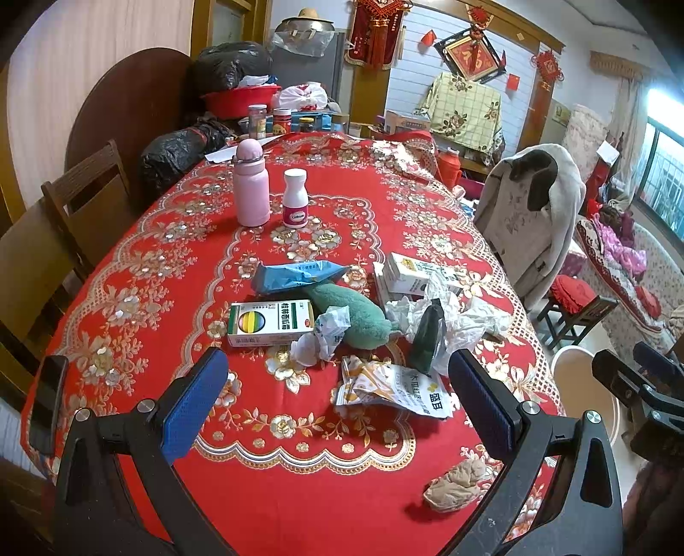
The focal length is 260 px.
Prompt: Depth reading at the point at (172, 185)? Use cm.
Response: About 79.3 cm.

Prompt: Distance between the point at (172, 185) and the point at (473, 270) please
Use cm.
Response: About 99.6 cm.

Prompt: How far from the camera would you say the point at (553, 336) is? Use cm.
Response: About 121.1 cm.

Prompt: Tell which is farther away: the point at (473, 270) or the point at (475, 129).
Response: The point at (475, 129).

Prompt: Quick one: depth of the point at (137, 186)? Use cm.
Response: About 80.0 cm.

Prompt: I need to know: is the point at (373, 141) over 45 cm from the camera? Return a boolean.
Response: True

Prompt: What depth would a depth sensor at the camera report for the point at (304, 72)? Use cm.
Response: About 152.9 cm.

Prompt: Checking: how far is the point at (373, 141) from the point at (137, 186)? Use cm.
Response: About 95.2 cm.

